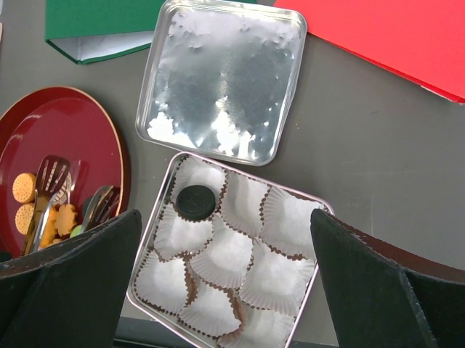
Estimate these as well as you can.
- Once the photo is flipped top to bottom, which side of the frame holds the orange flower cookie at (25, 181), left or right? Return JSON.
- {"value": "left"}
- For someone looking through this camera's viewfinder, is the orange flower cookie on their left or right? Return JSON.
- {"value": "left"}
